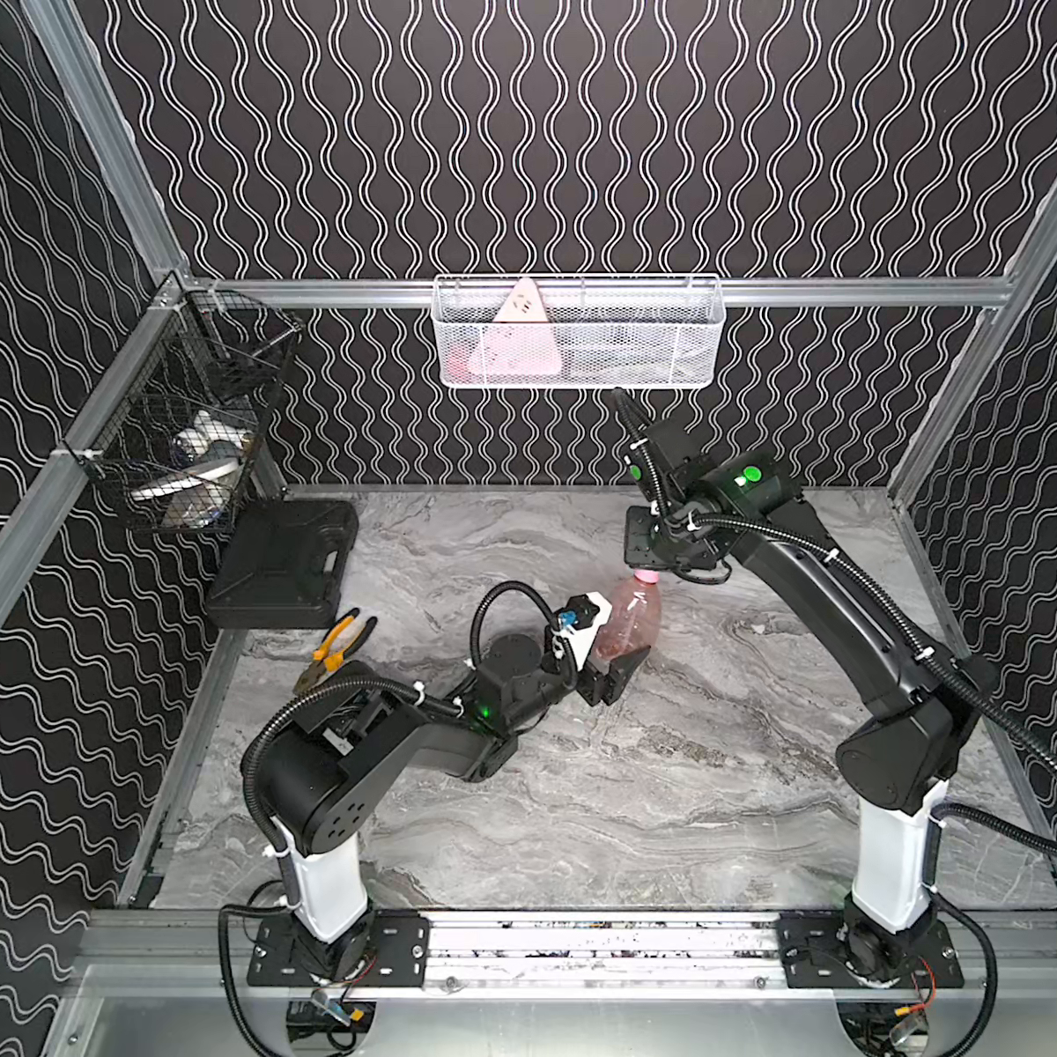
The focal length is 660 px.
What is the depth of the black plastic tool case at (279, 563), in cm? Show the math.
Edges: (217, 563), (341, 563)
Real span ≈ 19.1 cm
Apparent span = 341 − 217 = 124 px
Distance from the camera = focal length × real span / apparent span = 660 × 19.1 / 124 = 101.7 cm
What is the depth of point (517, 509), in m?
1.203
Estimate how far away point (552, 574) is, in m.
1.107
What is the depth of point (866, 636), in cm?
49.8
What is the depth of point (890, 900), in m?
0.625
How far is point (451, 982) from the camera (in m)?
0.741
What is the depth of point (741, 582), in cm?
109.6
